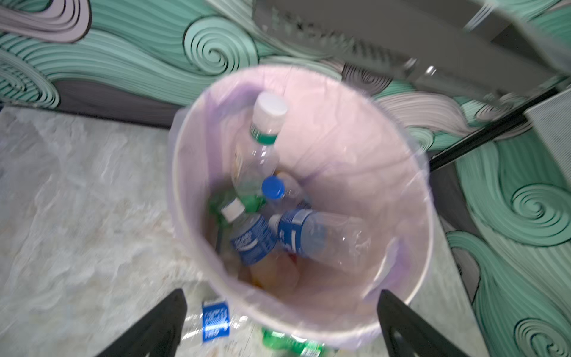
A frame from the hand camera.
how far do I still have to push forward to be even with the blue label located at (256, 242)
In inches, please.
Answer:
6.5
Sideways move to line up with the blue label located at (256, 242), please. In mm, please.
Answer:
33 to the left
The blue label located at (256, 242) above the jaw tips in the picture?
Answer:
yes
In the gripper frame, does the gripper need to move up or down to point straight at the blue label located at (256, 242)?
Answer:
down
